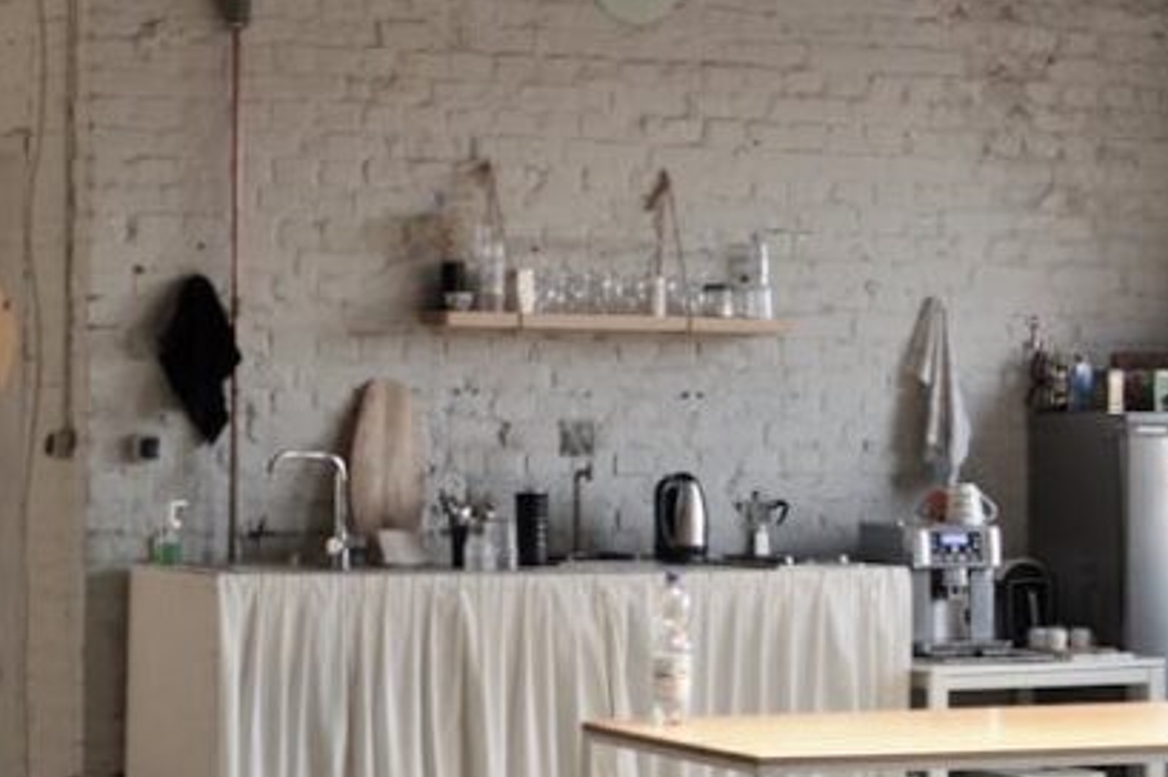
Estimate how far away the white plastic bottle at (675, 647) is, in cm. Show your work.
Opposite edges: (673, 572), (673, 723)
True span ≈ 34.3 cm
Span in pixels = 723 − 572 = 151 px
Focal length ≈ 3560 px
Depth = focal length × true span / span in pixels = 3560 × 34.3 / 151 = 808.7 cm
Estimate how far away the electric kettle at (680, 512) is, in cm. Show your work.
Opposite edges: (680, 471), (681, 565)
True span ≈ 26.5 cm
Span in pixels = √((681 − 680)² + (565 − 471)²) = 94 px
Depth = focal length × true span / span in pixels = 3560 × 26.5 / 94 = 1003.6 cm
